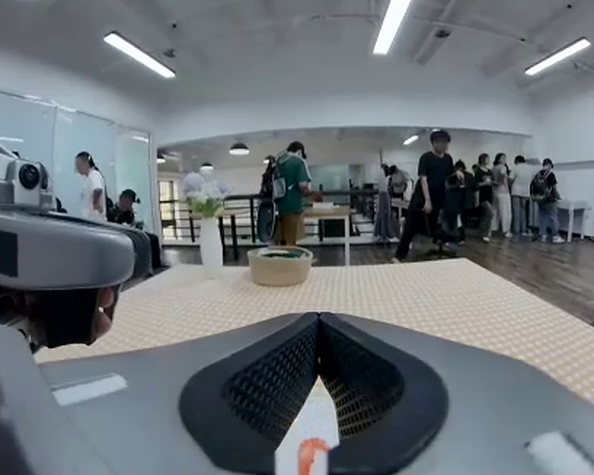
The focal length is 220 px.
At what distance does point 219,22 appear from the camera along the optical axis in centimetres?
228.0

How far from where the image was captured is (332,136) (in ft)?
14.907

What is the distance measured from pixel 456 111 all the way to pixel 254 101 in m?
3.691

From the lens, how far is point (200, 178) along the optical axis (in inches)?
25.83

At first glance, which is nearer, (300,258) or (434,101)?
(300,258)

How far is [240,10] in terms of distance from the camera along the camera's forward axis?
208.2 centimetres

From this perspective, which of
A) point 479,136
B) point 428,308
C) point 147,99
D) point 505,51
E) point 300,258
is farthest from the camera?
point 479,136

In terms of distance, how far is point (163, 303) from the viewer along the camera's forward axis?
57.7cm

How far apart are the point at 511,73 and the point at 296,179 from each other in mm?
4762

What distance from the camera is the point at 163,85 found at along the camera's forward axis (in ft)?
11.579

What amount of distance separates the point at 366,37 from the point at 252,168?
3754 mm

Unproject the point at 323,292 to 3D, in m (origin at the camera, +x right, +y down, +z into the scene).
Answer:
(0.076, 0.159, 0.636)

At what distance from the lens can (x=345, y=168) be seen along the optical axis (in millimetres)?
4626

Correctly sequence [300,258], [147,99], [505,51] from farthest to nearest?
[147,99]
[505,51]
[300,258]

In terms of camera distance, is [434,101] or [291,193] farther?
[434,101]

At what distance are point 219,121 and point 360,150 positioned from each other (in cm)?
302.5

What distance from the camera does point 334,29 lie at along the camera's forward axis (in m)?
2.471

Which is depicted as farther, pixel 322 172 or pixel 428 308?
pixel 322 172

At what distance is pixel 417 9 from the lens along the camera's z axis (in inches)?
68.48

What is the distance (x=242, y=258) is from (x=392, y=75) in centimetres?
399.0

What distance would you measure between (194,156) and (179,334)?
5.917 m

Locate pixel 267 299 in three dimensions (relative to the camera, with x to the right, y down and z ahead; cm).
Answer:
(-8.3, 17.1, 61.0)

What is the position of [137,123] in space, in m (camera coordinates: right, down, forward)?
(-3.019, -1.975, 3.301)
